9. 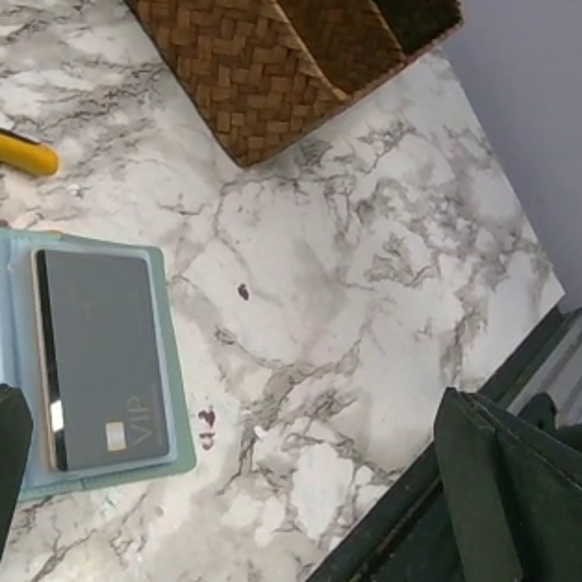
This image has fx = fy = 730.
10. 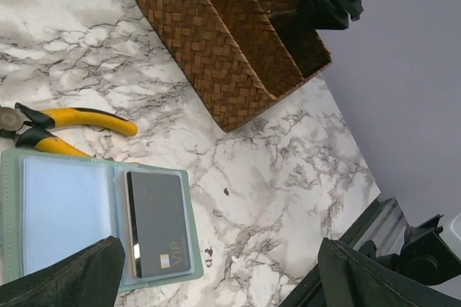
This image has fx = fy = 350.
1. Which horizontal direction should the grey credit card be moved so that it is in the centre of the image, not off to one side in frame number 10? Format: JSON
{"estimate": "right"}
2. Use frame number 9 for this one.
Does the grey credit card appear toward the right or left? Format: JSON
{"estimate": "left"}
